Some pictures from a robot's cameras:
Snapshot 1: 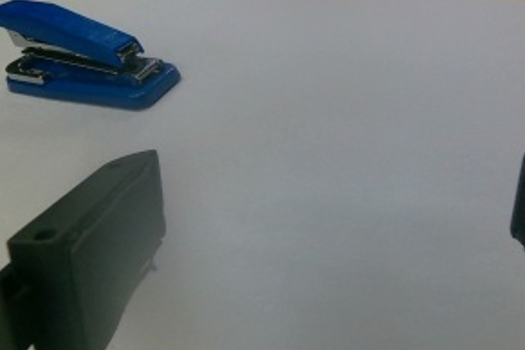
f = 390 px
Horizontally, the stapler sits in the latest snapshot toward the left.
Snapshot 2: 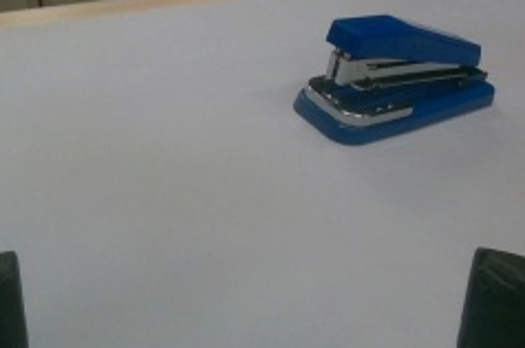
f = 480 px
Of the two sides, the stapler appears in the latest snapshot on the right.
